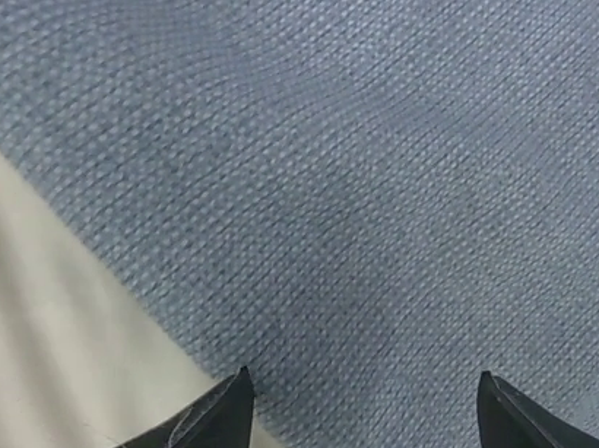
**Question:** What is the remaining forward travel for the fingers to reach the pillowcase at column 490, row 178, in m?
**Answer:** About 0.07m.

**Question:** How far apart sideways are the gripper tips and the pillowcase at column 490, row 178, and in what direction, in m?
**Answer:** 0.04m to the right.

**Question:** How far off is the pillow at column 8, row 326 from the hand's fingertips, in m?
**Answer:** About 0.10m.

